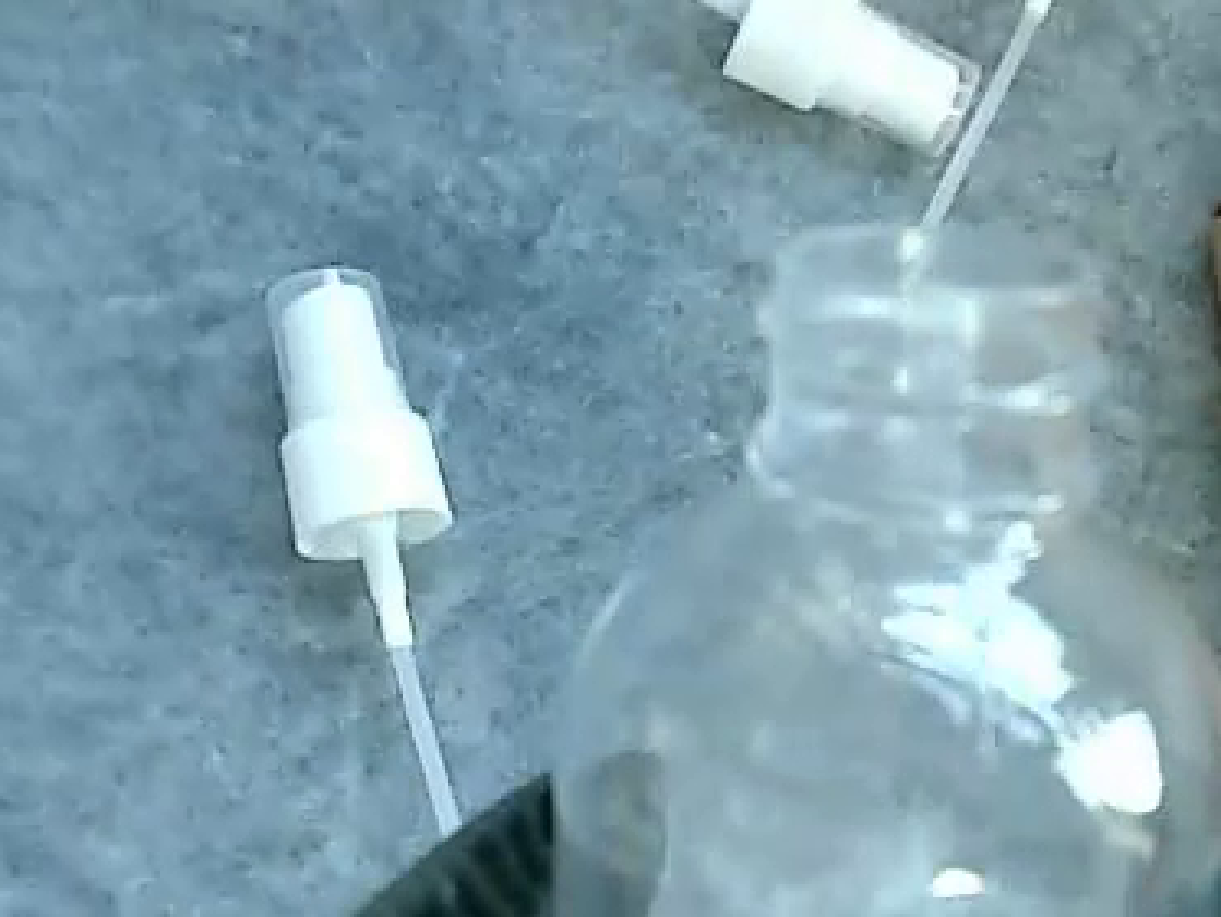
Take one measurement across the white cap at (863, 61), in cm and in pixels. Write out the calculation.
Actual span ≈ 4.0 cm
Opposite edges: (749, 9), (963, 108)
Span in the image = √((963 − 749)² + (108 − 9)²) = 236 px
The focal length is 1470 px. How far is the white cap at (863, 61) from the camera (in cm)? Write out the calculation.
Depth = focal length × actual span ÷ span in the image = 1470 × 4.0 ÷ 236 = 24.9 cm
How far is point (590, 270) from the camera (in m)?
0.251
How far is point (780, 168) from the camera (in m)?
0.263
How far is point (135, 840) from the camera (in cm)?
21.7
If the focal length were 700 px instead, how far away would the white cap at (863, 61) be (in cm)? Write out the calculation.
Depth = focal length × actual span ÷ span in the image = 700 × 4.0 ÷ 236 = 11.9 cm
